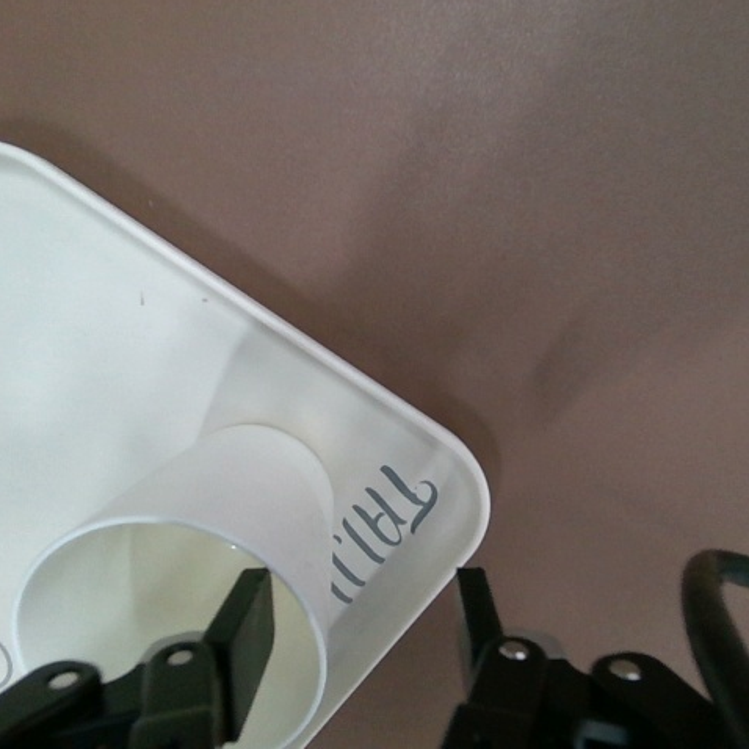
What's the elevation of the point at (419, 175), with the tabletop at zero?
0.0 cm
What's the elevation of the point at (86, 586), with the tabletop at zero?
6.6 cm
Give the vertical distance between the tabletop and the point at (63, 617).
7.5 cm
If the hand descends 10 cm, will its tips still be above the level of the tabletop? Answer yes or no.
No
